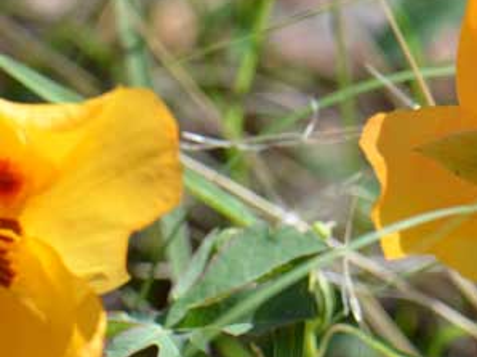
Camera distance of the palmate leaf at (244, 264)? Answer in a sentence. The z-distance from the camera to the palmate leaf at (244, 264) is 25.2 centimeters.
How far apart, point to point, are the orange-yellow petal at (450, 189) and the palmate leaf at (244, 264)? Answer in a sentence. Measured in 3D, the distance from the orange-yellow petal at (450, 189) to the palmate leaf at (244, 264) is 2.5 centimeters.
